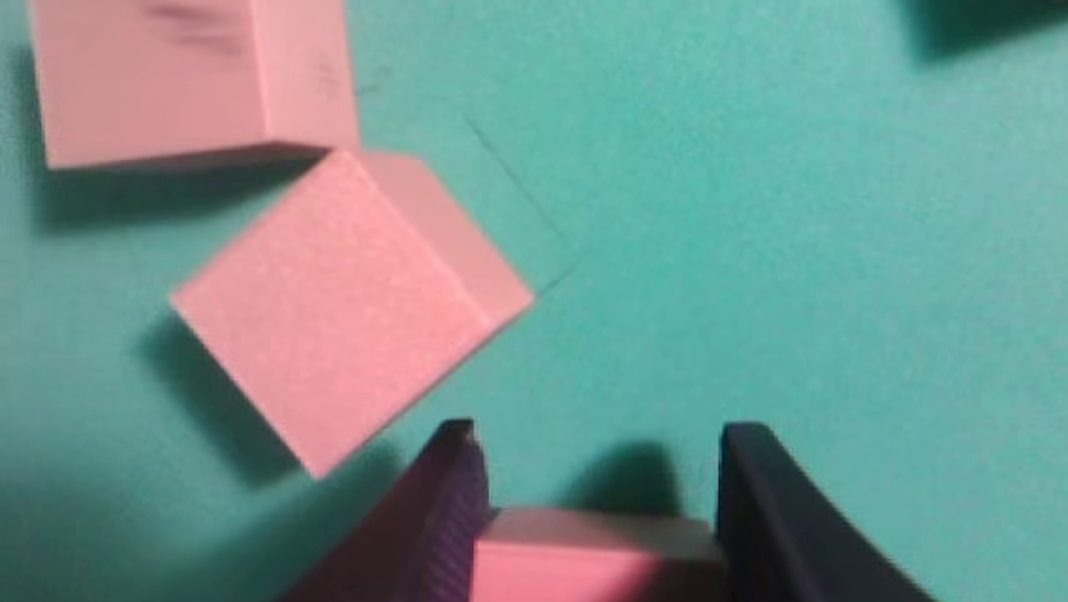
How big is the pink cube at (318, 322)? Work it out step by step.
Actual size ~ 3.9 cm
Opposite edges: (241, 387), (458, 206)
Size in the image = sqrt((458 - 241)**2 + (387 - 206)**2) = 283 px
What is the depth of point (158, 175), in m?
0.146
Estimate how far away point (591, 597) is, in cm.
10.7
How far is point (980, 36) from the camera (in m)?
0.134
